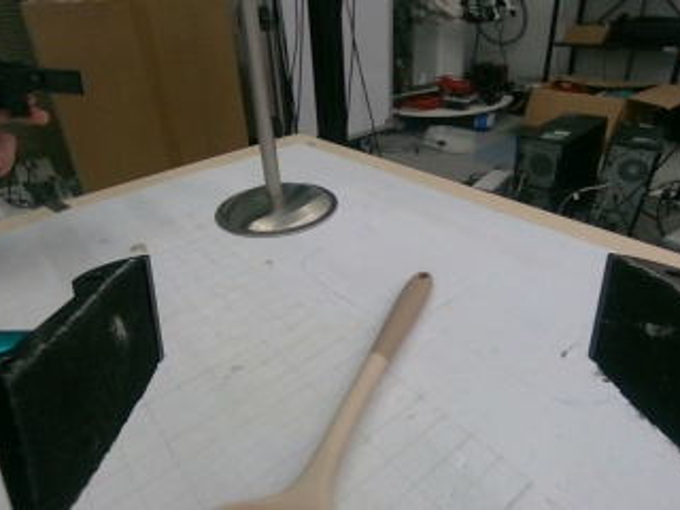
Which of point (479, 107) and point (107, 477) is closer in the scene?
point (107, 477)

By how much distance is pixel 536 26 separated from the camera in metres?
3.21

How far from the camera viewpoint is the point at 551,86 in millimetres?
2675

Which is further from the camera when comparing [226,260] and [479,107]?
[479,107]

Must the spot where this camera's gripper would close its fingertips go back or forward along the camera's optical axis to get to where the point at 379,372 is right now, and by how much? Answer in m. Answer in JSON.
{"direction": "forward", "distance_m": 0.186}

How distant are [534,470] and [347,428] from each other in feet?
0.34

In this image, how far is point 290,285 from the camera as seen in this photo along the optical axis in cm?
41.7

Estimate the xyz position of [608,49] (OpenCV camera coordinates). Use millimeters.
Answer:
(1700, -1301, 2961)

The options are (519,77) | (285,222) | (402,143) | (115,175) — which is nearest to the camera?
(285,222)

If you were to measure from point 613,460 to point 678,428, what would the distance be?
233mm

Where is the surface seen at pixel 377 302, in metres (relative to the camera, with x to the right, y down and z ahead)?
(0.031, 0.040, 0.387)

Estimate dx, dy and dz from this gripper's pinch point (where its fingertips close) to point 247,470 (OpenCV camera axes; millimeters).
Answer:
(-58, 116, 147)

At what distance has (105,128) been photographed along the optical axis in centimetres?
180.5

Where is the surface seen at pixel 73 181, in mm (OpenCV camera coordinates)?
(-1308, -360, 2210)

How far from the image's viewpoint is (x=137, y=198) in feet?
2.04

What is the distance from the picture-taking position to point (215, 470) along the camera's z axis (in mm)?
260

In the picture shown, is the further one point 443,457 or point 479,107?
point 479,107

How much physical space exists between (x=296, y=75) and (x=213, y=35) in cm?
55.1

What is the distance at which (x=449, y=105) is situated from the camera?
117.89 inches

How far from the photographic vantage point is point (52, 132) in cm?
223.0

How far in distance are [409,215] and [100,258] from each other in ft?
1.11

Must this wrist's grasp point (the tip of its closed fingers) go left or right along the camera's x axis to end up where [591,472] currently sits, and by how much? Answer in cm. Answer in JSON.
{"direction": "right", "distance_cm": 12.9}

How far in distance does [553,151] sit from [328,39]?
860mm

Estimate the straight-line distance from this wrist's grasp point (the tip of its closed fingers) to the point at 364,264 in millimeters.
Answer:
329

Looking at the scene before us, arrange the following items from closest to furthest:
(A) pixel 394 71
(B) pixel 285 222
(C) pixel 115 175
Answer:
(B) pixel 285 222 → (C) pixel 115 175 → (A) pixel 394 71

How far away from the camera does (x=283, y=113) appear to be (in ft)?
5.25

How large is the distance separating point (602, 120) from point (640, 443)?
1863 millimetres
